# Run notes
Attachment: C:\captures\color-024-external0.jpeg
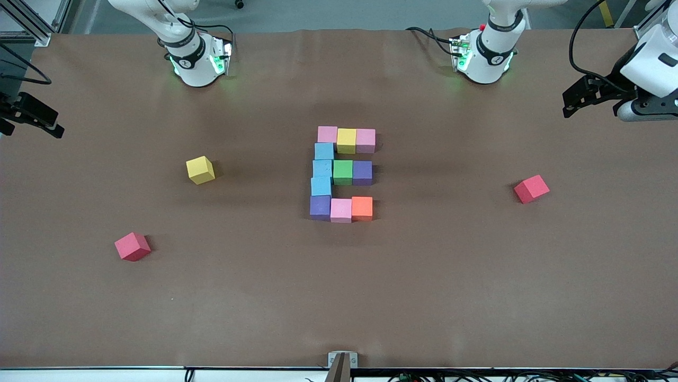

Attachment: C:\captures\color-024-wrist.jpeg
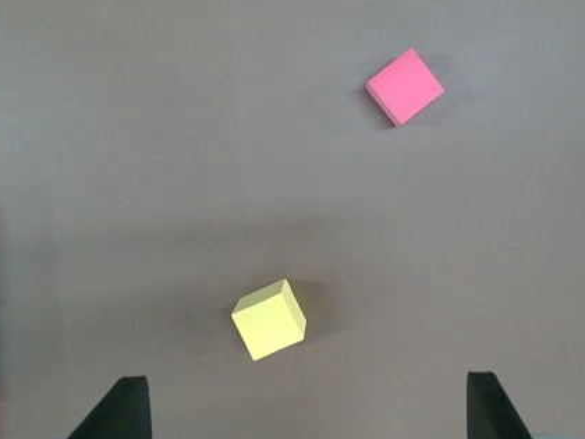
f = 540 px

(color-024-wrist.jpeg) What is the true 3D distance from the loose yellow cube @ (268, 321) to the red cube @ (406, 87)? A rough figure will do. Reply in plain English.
From the loose yellow cube @ (268, 321) to the red cube @ (406, 87) it is 30 cm.
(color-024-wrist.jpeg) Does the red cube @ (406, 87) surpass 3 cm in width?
Yes
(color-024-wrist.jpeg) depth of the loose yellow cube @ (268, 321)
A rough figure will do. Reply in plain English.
Looking through the camera, the loose yellow cube @ (268, 321) is about 60 cm away.
